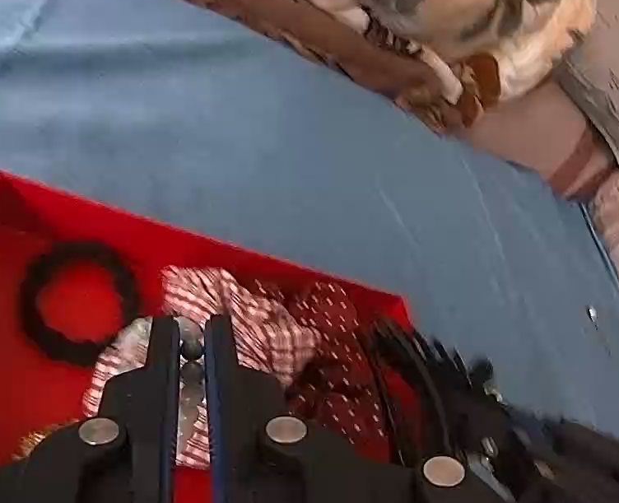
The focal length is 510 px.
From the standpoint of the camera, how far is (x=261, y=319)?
201mm

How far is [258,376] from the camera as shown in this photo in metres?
0.10

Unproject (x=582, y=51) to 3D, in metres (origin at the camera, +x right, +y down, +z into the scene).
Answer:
(0.384, -0.248, 0.574)

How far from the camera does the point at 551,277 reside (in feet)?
1.93

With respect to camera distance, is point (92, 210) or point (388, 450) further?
point (388, 450)

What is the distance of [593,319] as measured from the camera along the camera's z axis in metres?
0.63

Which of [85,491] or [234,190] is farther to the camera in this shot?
[234,190]

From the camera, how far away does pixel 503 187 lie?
0.64 meters

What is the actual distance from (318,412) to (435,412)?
0.05 meters

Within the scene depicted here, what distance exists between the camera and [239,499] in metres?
0.07

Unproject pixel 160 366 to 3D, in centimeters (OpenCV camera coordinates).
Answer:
(-2.9, 2.3, 9.6)

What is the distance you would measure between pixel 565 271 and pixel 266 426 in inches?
26.20

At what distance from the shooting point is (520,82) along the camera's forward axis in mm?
557

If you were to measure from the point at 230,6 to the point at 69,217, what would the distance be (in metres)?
0.32

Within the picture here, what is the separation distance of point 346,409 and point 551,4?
0.53m

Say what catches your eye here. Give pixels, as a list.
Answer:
- black hair tie [77, 302]

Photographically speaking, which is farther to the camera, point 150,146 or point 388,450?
point 150,146

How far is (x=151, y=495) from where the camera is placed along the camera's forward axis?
0.07m
